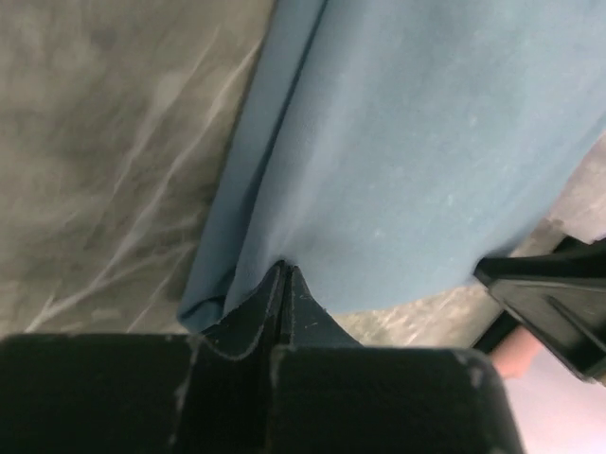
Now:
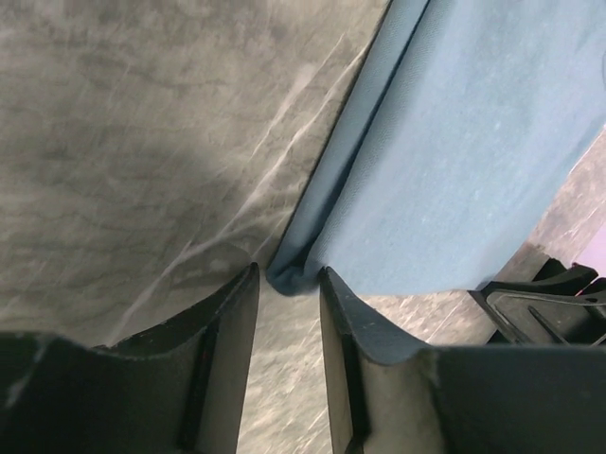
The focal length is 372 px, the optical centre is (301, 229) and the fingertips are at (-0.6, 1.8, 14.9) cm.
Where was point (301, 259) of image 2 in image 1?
[218, 293]
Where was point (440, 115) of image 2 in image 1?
[383, 118]
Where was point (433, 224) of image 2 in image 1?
[391, 238]
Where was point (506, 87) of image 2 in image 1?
[478, 73]
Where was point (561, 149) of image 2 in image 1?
[570, 133]
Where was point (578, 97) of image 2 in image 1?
[592, 70]
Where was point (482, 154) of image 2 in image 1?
[455, 156]
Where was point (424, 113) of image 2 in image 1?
[354, 118]
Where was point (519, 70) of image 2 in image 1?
[495, 49]
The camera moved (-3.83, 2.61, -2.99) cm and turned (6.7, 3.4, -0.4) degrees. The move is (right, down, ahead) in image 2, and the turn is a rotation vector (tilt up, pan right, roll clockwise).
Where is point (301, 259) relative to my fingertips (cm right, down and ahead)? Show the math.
In image 1: (218, 293)
Lens distortion: small
With the camera's turn undone = (218, 293) rotated by (-6.7, -3.4, 0.4) degrees = (191, 340)
Parallax in x = 191 - 301 = -110 px
Pixels from centre = 191 - 301 = -110 px
Depth = (focal length * move right - pixels from centre * move ahead) / parallax = (372 * (-3.83) - (-110) * (-2.99)) / (-110) = (-1424.76 - 328.9) / (-110) = -1753.66 / (-110) = 15.9 cm
Right of the camera = (x - centre x) * depth / focal length = (301 - 301) * 15.9 / 372 = 0.0 cm
Down from the camera = (y - centre y) * depth / focal length = (259 - 229) * 15.9 / 372 = 1.3 cm
Offset = (right, down, depth) - fingertips = (0.0, 1.3, 15.9) - (-0.6, 1.8, 14.9) = (0.6, -0.5, 1.0) cm
Is that point where the fingertips would close? maybe
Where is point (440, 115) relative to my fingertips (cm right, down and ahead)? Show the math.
In image 1: (383, 118)
Lens distortion: small
With the camera's turn undone = (383, 118) rotated by (-6.7, -3.4, 0.4) degrees = (359, 165)
Parallax in x = 359 - 440 = -81 px
Pixels from centre = 359 - 301 = 58 px
Depth = (focal length * move right - pixels from centre * move ahead) / parallax = (372 * (-3.83) - 58 * (-2.99)) / (-81) = (-1424.76 - (-173.42)) / (-81) = -1251.34 / (-81) = 15.4 cm
Right of the camera = (x - centre x) * depth / focal length = (440 - 301) * 15.4 / 372 = 5.8 cm
Down from the camera = (y - centre y) * depth / focal length = (115 - 229) * 15.4 / 372 = -4.7 cm
Offset = (right, down, depth) - fingertips = (5.8, -4.7, 15.4) - (-0.6, 1.8, 14.9) = (6.4, -6.5, 0.5) cm
Is that point where the fingertips would close? no
